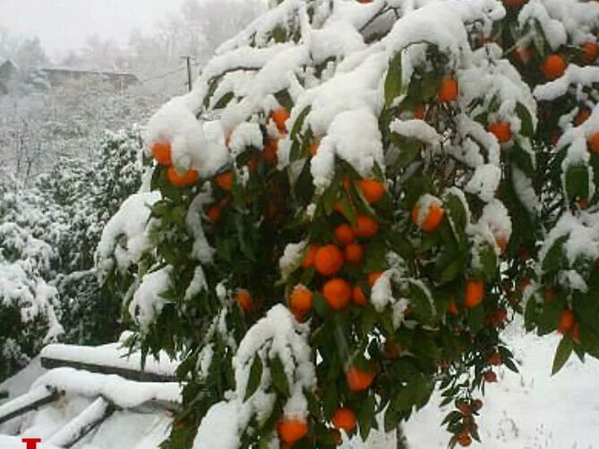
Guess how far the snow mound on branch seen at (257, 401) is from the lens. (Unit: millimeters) 2101
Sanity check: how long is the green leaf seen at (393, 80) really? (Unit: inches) 4.2
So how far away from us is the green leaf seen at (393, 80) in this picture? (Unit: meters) 2.094
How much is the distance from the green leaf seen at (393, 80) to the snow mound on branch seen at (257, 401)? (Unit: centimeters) 65.1
